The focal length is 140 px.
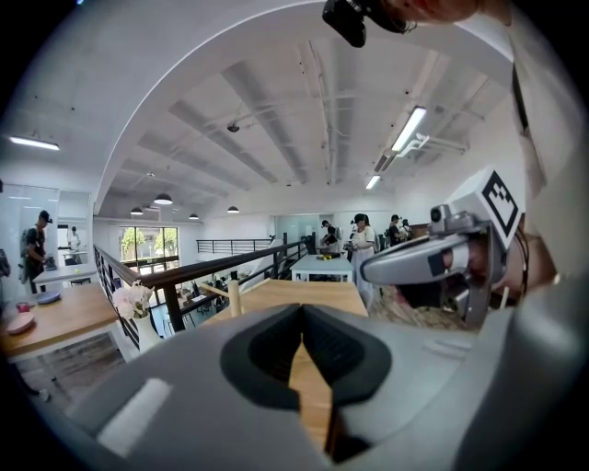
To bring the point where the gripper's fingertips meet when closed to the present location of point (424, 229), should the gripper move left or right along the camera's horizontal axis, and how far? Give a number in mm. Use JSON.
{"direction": "right", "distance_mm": 3987}

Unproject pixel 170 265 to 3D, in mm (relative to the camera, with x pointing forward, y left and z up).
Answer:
(5927, 6911, -1660)

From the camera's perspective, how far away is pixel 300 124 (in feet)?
8.934

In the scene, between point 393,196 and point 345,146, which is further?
point 393,196

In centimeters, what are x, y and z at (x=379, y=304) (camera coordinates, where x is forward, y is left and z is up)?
(207.5, -143.4, -120.9)

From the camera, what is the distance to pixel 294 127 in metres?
2.820

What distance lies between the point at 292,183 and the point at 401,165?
4.503 metres

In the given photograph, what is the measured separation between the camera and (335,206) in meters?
6.001

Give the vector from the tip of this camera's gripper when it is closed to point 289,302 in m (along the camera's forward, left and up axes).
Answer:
(0.733, 0.060, -0.381)

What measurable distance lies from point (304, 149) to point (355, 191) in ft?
10.537

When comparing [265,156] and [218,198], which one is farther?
[218,198]

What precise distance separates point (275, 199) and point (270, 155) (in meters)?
2.423

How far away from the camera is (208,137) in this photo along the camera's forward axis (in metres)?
2.692

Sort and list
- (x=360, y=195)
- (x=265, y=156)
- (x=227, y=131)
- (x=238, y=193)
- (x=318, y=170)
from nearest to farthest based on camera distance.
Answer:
(x=227, y=131)
(x=265, y=156)
(x=318, y=170)
(x=360, y=195)
(x=238, y=193)

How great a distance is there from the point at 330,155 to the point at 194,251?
8080 millimetres

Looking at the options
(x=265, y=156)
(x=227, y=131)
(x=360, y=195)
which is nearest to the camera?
(x=227, y=131)

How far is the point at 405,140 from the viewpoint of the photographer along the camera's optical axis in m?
1.886

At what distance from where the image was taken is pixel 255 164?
15.308ft

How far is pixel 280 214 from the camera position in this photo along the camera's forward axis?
6.393 meters

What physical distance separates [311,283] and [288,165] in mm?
4210

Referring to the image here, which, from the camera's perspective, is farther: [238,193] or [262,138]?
[238,193]

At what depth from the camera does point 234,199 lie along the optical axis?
263.38 inches

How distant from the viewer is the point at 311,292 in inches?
38.57

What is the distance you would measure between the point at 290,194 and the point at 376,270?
21.295 feet

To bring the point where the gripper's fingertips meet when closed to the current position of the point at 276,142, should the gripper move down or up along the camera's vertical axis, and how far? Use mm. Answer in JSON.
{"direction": "up", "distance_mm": 2469}

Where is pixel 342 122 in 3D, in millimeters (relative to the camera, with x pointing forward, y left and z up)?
(2474, -992, 2468)

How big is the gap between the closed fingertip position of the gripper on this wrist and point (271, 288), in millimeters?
1083
